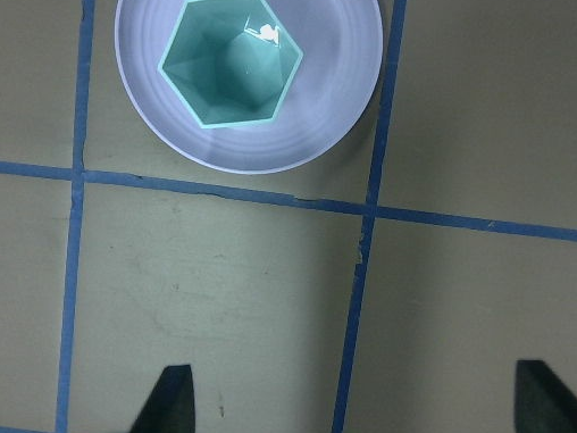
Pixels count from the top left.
Please state the horizontal and vertical adjustment that aligns the gripper's axis with the cup at pixel <233, 64>. Reply in plain English.
Needs 75mm to the left and 123mm up to point at the cup at pixel <233, 64>.
What is the depth gap between the gripper fingertips and the cup at pixel <233, 64>, along the approach direction only? Answer in a sentence.
It's 270mm.
